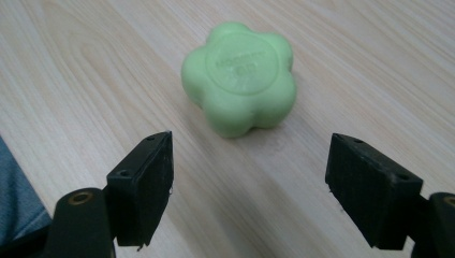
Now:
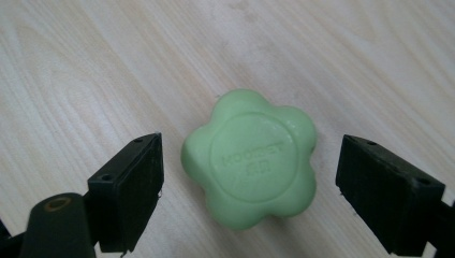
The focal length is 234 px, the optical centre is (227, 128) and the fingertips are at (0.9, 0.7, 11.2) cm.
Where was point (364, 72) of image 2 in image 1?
[330, 31]
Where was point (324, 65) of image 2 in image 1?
[297, 25]
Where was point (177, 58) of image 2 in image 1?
[176, 23]
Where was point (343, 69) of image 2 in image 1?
[313, 28]
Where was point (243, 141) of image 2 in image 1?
[233, 51]
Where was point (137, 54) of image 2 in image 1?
[143, 20]
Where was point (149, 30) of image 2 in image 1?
[154, 4]
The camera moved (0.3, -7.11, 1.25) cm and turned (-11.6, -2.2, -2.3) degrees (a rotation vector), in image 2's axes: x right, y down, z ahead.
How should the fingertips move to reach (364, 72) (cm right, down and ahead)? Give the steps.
Same point in image 1: (330, 31)
Lens distortion: small
With the camera's turn undone = (330, 31) rotated by (11.6, 2.2, 2.3) degrees = (359, -28)
Disparity in y = -28 − 72 = -100 px
Pixels from centre = -28 − 128 = -156 px
Depth = (focal length × move down − pixels from centre × move ahead) / disparity = (234 × (-7.11) − (-156) × 1.25) / (-100) = (-1663.74 − (-195)) / (-100) = -1468.74 / (-100) = 14.7 cm
Right of the camera = (x − centre x) × depth / focal length = (364 − 227) × 14.7 / 234 = 8.6 cm
Down from the camera = (y − centre y) × depth / focal length = (72 − 128) × 14.7 / 234 = -3.5 cm
Offset = (right, down, depth) − fingertips = (8.6, -3.5, 14.7) − (0.9, 0.7, 11.2) = (7.7, -4.2, 3.5) cm
If I closed now, would that point be between the fingertips? no
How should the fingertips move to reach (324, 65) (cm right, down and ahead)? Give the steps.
Same point in image 1: (297, 25)
Lens distortion: small
With the camera's turn undone = (297, 25) rotated by (11.6, 2.2, 2.3) degrees = (322, -36)
Disparity in y = -36 − 65 = -101 px
Pixels from centre = -36 − 128 = -164 px
Depth = (focal length × move down − pixels from centre × move ahead) / disparity = (234 × (-7.11) − (-164) × 1.25) / (-101) = (-1663.74 − (-205)) / (-101) = -1458.74 / (-101) = 14.4 cm
Right of the camera = (x − centre x) × depth / focal length = (324 − 227) × 14.4 / 234 = 6.0 cm
Down from the camera = (y − centre y) × depth / focal length = (65 − 128) × 14.4 / 234 = -3.9 cm
Offset = (right, down, depth) − fingertips = (6.0, -3.9, 14.4) − (0.9, 0.7, 11.2) = (5.1, -4.6, 3.2) cm
If I closed now, would that point be between the fingertips? no
